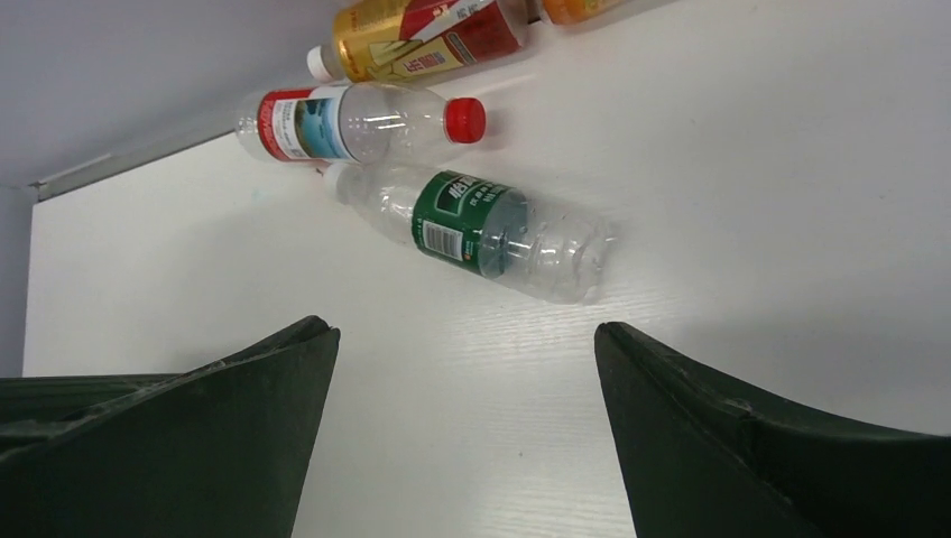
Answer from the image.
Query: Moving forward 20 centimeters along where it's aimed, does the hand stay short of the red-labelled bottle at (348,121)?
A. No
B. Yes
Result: B
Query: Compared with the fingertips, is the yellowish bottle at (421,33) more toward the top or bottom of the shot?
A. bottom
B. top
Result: B
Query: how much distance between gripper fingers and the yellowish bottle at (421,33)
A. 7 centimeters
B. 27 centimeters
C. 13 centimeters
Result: B
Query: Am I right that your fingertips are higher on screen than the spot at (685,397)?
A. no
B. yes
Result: B
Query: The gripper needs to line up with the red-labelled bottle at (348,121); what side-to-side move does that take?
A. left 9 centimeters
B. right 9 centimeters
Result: A
